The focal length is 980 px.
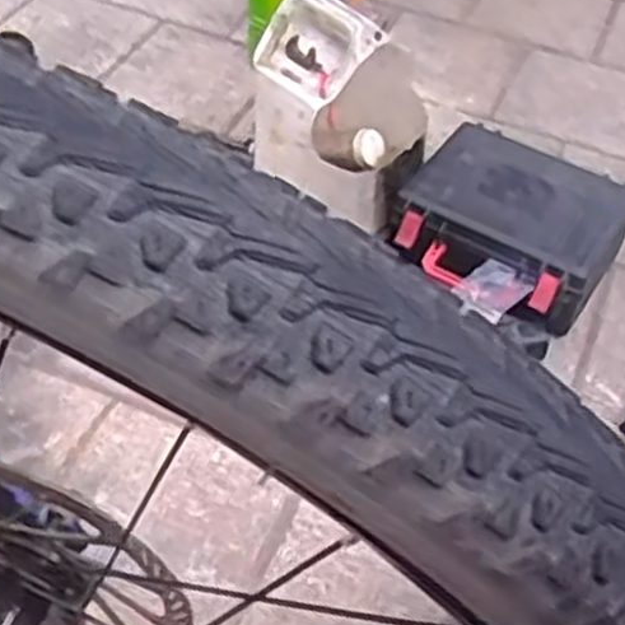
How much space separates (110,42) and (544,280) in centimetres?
87.9

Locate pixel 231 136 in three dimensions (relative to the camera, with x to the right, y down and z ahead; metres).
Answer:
(-0.128, -0.278, 1.522)

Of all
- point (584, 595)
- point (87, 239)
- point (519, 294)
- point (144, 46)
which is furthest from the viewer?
point (144, 46)

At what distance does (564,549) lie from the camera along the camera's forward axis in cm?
20.4

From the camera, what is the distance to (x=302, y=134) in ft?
3.98

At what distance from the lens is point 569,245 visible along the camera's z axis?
123.1 centimetres

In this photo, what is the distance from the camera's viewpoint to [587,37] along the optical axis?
1.76 m

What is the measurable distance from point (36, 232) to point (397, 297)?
72 millimetres

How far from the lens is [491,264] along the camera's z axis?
1247 millimetres

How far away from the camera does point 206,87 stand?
1.58 meters

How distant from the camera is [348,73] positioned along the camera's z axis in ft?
3.95

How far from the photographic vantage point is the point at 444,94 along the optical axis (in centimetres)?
162.1

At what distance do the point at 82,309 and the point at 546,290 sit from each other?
1.07 meters

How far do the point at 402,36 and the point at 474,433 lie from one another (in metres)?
1.60

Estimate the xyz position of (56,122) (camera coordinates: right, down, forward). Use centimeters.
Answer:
(-4.9, -3.7, 18.6)

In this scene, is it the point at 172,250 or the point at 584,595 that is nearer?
the point at 172,250

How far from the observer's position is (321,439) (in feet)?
0.64

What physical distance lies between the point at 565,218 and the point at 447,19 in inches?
26.52

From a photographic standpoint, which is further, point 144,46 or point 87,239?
point 144,46

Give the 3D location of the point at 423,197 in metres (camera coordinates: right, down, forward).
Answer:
(0.146, -0.152, 1.281)

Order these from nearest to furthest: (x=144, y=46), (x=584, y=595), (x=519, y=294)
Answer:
(x=584, y=595) → (x=519, y=294) → (x=144, y=46)

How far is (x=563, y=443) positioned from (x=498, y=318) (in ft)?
3.44

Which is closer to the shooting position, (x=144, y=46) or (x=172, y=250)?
(x=172, y=250)
